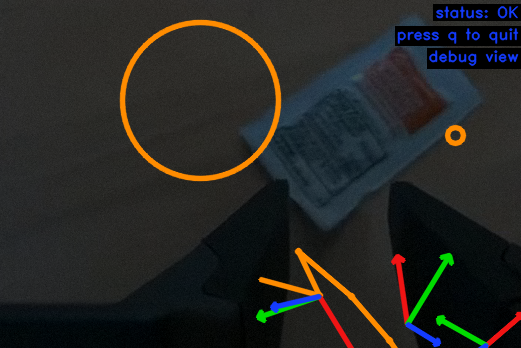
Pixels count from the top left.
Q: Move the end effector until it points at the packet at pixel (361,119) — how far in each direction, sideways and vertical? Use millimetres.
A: 5 mm to the right, 14 mm up
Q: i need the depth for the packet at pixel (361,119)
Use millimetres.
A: ~124 mm
